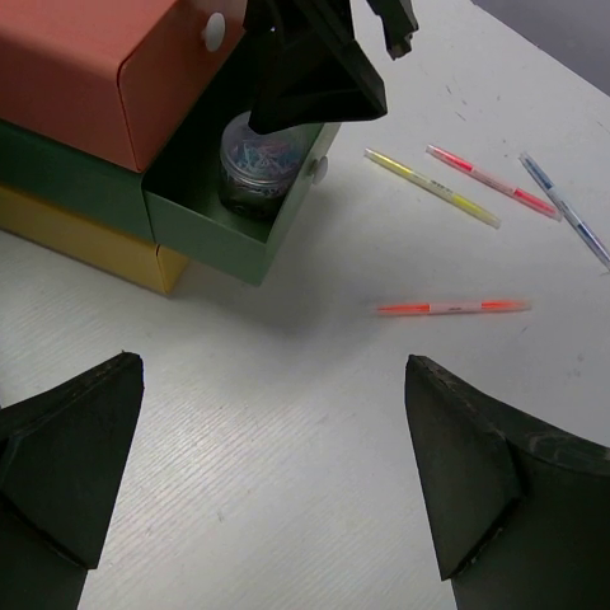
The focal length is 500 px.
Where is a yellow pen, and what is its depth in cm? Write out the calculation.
Pixel: (381, 159)
Endpoints: (365, 149), (499, 224)
Span in pixels = sqrt((499 - 365)^2 + (224 - 149)^2) = 154 px
Real span: about 15.5 cm
Depth = focal length * real span / span in pixels = 500 * 15.5 / 154 = 50.3 cm
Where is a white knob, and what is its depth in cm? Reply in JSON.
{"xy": [215, 28], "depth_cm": 29.4}
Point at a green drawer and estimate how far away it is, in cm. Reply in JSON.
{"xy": [167, 203], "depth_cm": 29.9}
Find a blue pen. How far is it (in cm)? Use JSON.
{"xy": [534, 170], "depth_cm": 52.8}
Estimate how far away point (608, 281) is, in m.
0.475
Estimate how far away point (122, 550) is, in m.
0.334
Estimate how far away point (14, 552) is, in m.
0.082
